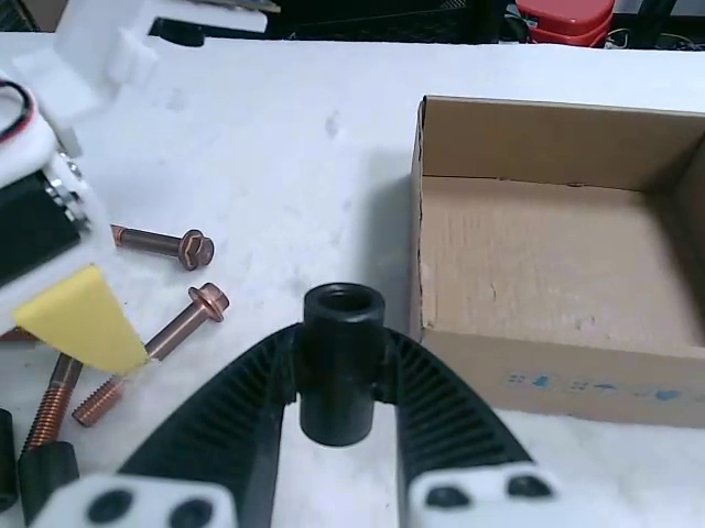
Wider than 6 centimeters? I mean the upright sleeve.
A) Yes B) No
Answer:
B) No
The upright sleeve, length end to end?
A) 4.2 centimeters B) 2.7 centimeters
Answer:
A) 4.2 centimeters
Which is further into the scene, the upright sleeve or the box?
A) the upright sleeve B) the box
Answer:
B) the box
